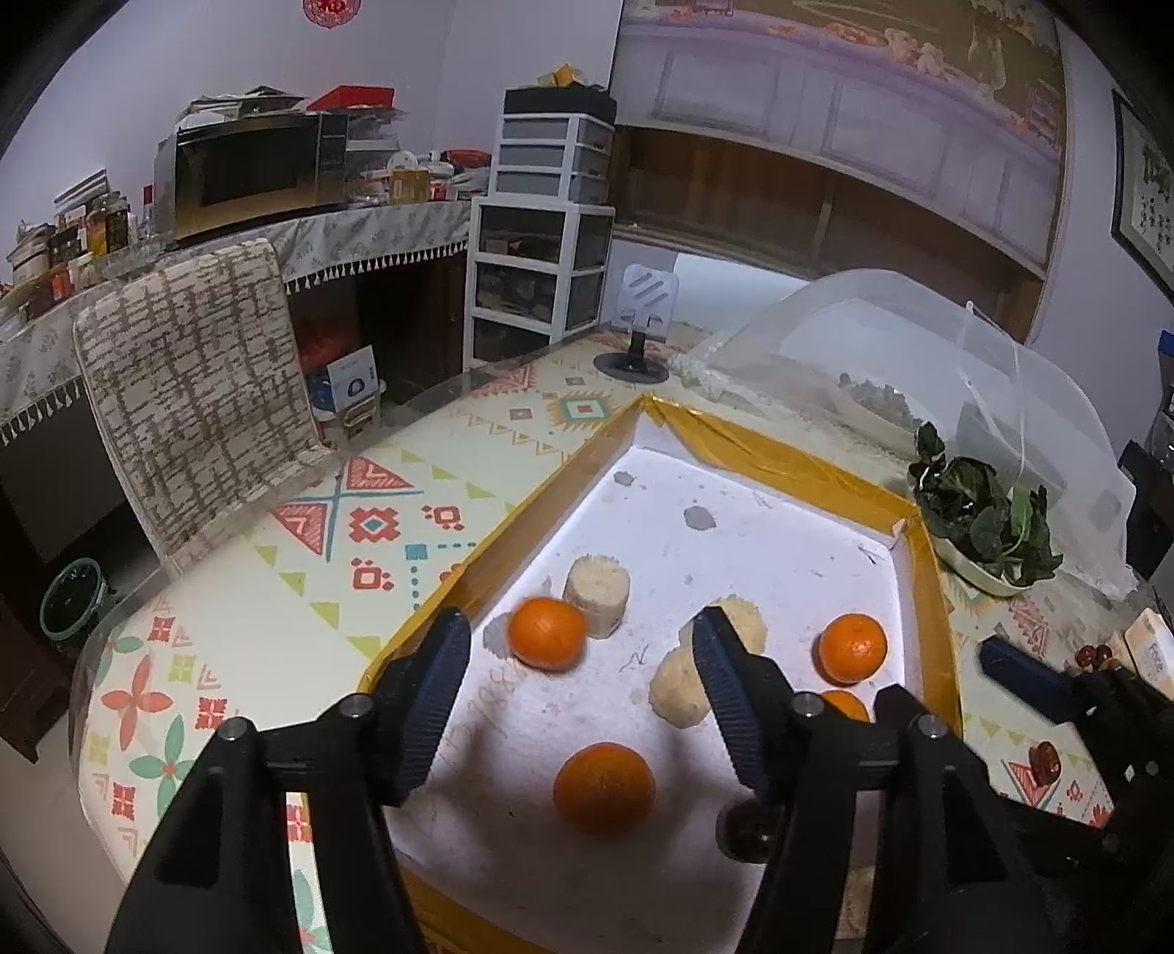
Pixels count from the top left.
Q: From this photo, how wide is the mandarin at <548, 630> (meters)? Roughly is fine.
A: 0.03
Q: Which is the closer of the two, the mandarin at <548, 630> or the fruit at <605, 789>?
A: fruit
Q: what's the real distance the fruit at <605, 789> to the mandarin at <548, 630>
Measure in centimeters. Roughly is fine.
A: 7
